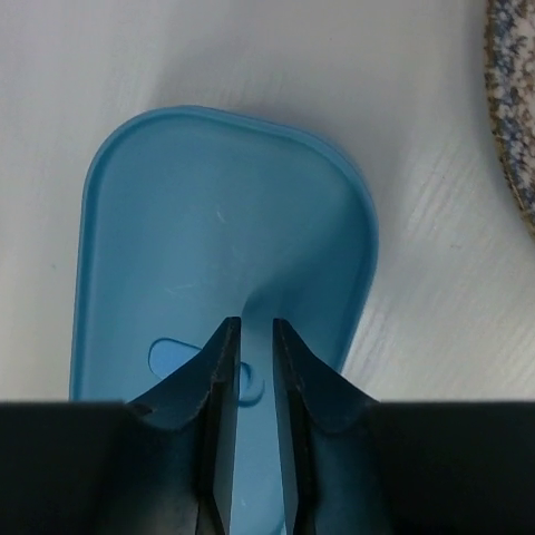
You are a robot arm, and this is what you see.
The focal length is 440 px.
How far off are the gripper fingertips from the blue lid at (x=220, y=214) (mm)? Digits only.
40
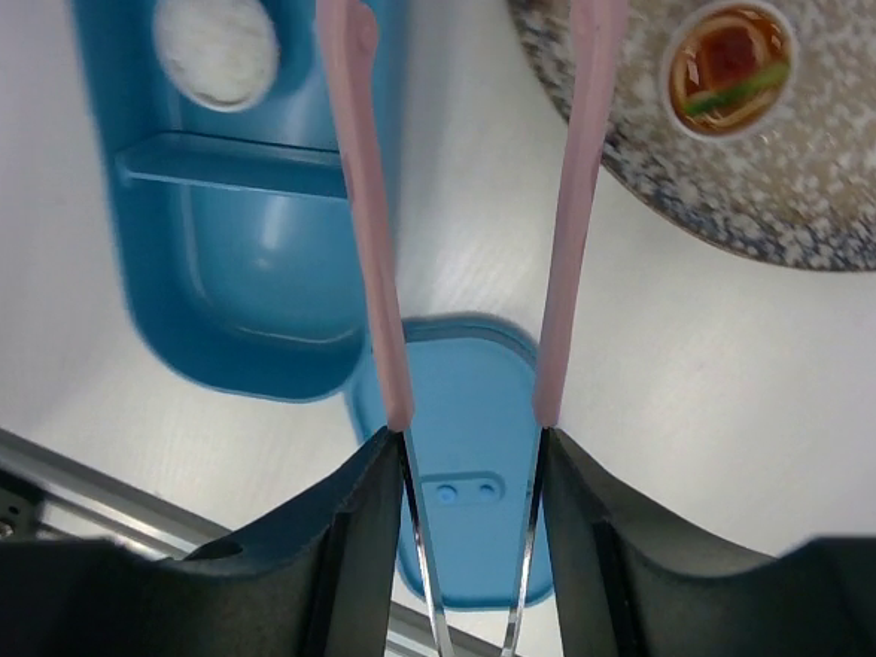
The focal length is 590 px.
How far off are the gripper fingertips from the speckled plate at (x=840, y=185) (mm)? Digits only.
178
